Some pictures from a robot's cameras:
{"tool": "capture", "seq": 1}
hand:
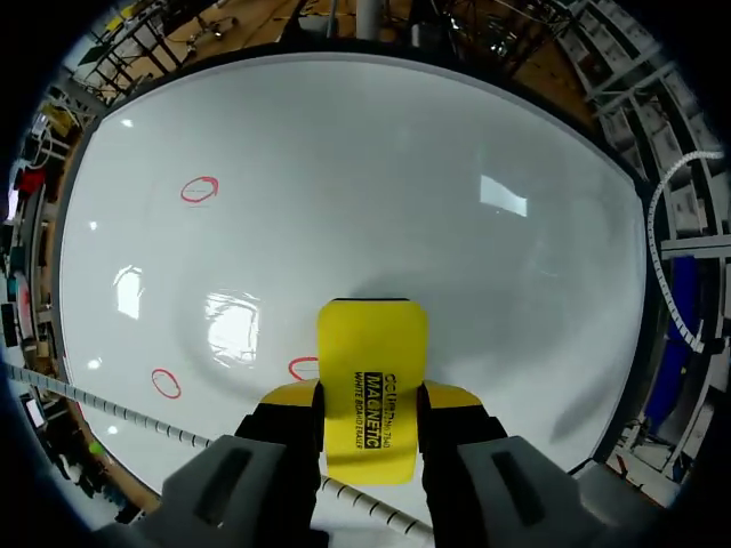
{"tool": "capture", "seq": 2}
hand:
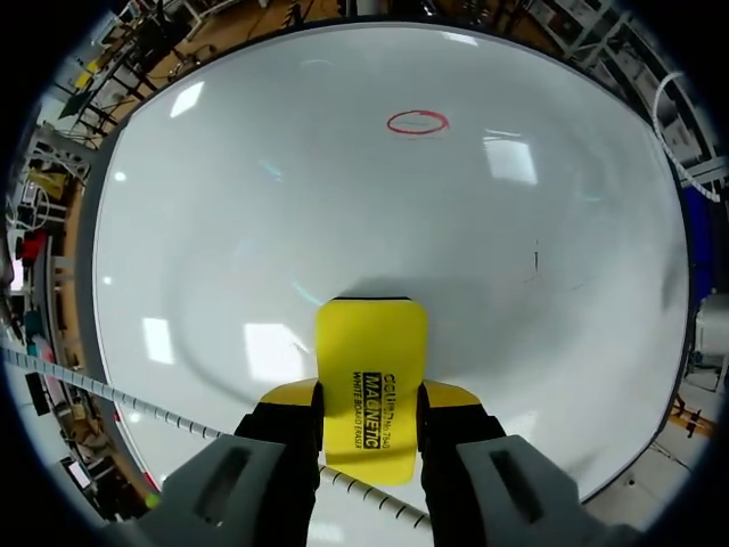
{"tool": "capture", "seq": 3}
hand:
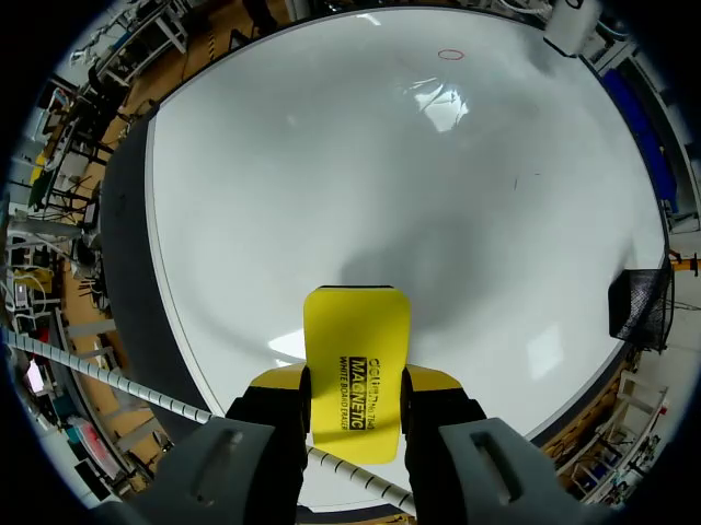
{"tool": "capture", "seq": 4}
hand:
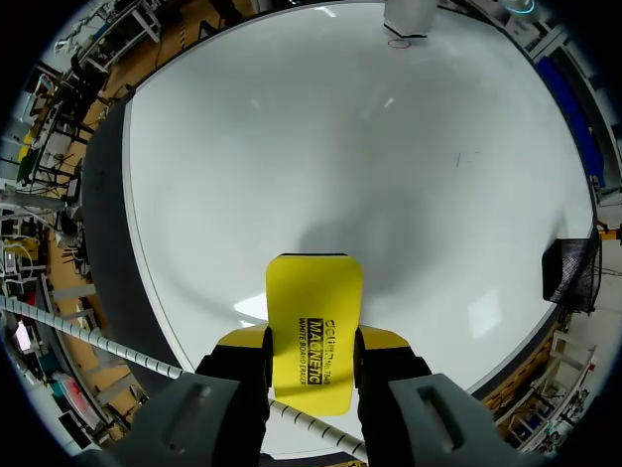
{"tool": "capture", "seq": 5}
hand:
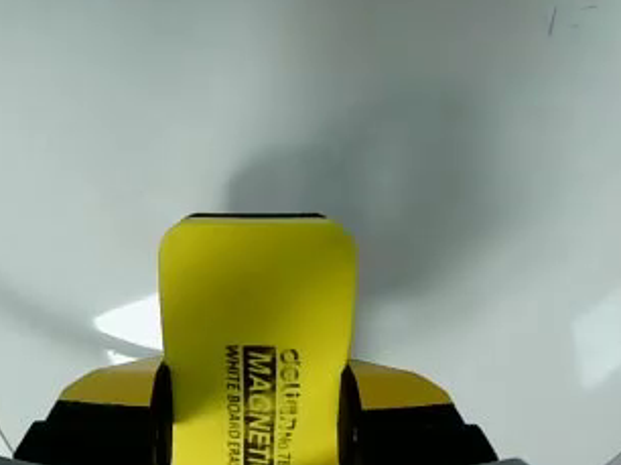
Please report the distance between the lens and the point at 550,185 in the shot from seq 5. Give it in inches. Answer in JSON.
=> {"answer_in": 6.7}
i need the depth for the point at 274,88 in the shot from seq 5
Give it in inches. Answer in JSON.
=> {"answer_in": 6.1}
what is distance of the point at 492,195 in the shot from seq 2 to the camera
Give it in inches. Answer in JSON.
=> {"answer_in": 5.0}
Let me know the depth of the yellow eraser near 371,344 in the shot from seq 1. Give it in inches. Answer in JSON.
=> {"answer_in": 3.7}
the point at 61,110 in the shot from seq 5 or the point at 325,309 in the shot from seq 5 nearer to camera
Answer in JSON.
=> {"answer": "point at 325,309 in the shot from seq 5"}
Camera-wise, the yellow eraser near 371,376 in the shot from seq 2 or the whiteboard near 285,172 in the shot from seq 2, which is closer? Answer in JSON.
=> {"answer": "yellow eraser"}
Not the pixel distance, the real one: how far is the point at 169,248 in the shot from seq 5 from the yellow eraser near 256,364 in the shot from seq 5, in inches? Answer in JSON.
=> {"answer_in": 1.3}
